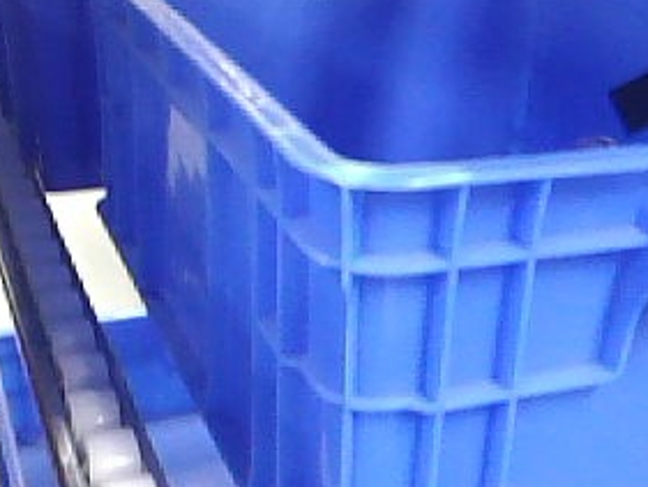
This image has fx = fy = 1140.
Q1. How much distance separates the camera from the surface at 44,338 in cm?
A1. 54.8 centimeters.

Q2. How much distance separates the camera from the surface at 367,93 in cm?
A2. 75.2 centimeters.

Q3. How much distance separates the camera from the surface at 10,192 in cm?
A3. 66.6 centimeters.

Q4. How much distance separates the camera from the surface at 118,220 in cm?
A4. 63.7 centimeters.

